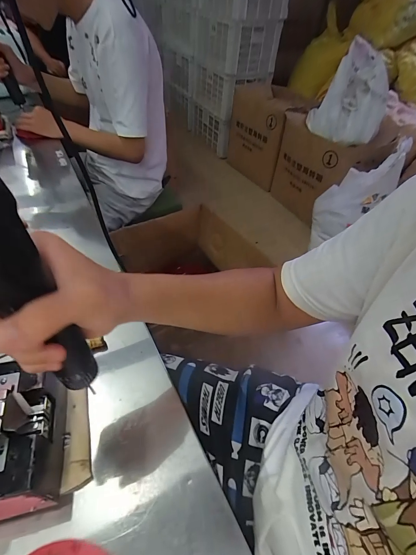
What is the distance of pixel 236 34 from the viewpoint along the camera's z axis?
197.4 centimetres

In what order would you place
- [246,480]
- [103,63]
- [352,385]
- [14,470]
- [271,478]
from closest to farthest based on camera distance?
[14,470] < [352,385] < [271,478] < [246,480] < [103,63]

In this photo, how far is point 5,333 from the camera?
164 mm

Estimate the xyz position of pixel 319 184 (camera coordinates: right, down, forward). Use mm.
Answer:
(653, -541, 1745)

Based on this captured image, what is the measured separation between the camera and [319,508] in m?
0.334

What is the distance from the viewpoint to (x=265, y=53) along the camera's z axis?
6.940 ft

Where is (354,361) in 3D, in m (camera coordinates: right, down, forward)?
(0.148, 0.085, 0.300)

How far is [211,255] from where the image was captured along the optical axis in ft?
4.027

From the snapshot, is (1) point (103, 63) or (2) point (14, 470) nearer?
(2) point (14, 470)

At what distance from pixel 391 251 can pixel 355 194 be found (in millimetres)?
1243

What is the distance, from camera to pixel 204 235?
1.135 m

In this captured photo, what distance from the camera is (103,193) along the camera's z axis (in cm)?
99.7

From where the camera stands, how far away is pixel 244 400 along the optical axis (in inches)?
20.47

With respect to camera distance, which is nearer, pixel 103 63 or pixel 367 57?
pixel 103 63

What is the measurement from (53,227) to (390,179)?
55.12 inches

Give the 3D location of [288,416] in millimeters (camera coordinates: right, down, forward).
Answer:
(127, 219, 467)

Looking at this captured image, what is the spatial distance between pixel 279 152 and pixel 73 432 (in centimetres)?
200.6

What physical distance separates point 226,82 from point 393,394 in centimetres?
246.5

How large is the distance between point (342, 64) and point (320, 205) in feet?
2.304

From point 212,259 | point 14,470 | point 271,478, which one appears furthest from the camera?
point 212,259

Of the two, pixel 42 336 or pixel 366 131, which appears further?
pixel 366 131

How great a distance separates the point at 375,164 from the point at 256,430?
1.586m

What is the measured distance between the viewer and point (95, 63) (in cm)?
77.1
